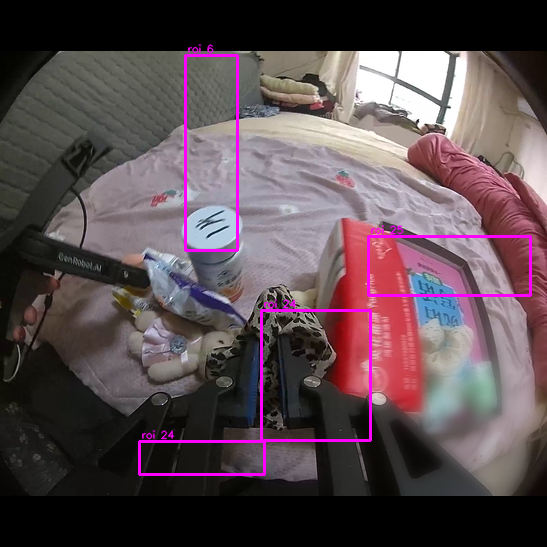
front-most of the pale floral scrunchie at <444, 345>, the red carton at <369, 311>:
The red carton.
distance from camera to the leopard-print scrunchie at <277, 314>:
11.8cm.
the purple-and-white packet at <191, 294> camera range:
14.5cm.
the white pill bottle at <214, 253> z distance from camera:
15.0cm.
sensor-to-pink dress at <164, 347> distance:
15.9cm.
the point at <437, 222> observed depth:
39.5cm.
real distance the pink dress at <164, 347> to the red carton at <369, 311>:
16.4cm.
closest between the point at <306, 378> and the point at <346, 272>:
The point at <306, 378>.
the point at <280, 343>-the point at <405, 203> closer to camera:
The point at <280, 343>.
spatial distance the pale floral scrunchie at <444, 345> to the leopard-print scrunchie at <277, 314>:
19.1cm.
